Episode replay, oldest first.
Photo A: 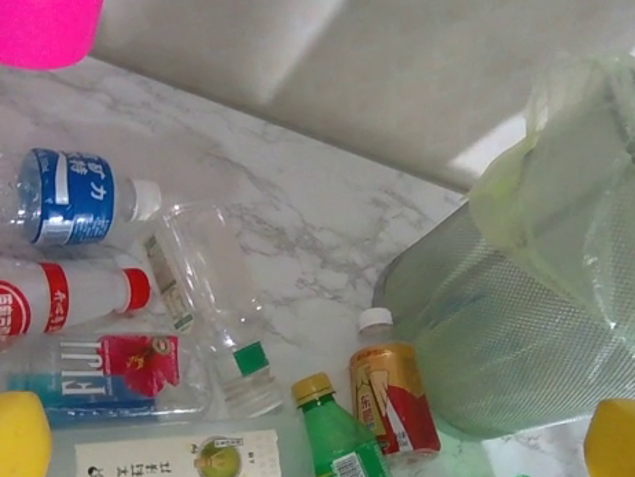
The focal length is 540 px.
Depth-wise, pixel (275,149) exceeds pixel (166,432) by 0.28 m.
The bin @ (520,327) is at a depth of 0.40 m.
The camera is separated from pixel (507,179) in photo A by 0.43 m.
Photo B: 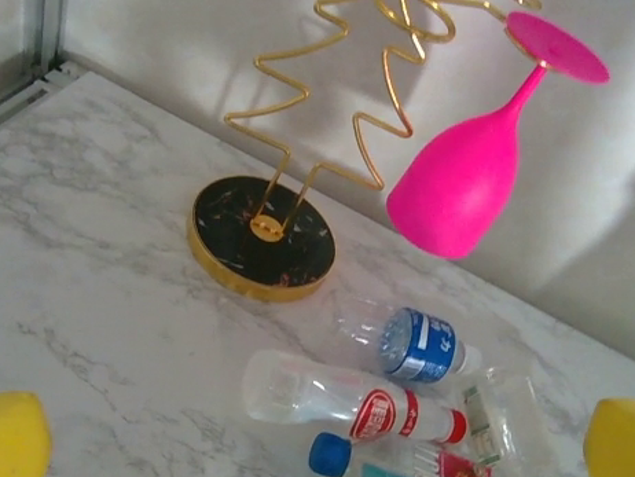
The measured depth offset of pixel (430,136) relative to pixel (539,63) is 0.28 m.
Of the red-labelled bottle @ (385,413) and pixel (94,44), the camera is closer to the red-labelled bottle @ (385,413).
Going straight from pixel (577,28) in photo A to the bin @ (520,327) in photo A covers 0.37 m.
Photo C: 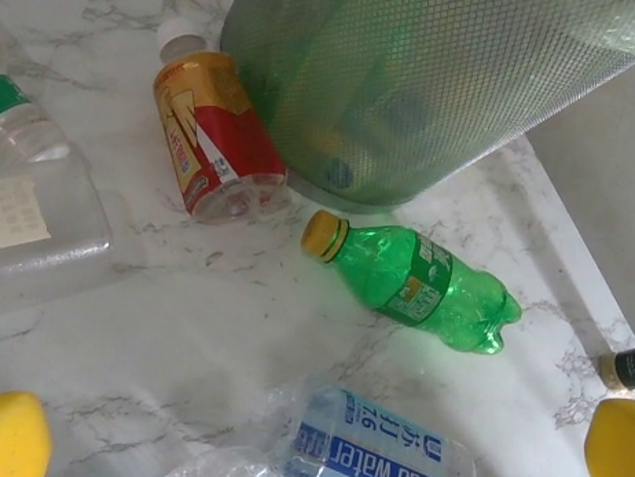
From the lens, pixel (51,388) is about 0.26 m away.
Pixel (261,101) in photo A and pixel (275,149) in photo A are 0.07 m apart.
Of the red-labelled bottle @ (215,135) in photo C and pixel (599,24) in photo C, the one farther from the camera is the red-labelled bottle @ (215,135) in photo C.
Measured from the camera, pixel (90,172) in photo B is 0.53 m away.
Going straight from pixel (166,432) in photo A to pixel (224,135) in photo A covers 0.32 m.
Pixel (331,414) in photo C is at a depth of 0.28 m.
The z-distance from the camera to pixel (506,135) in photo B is 0.39 m.
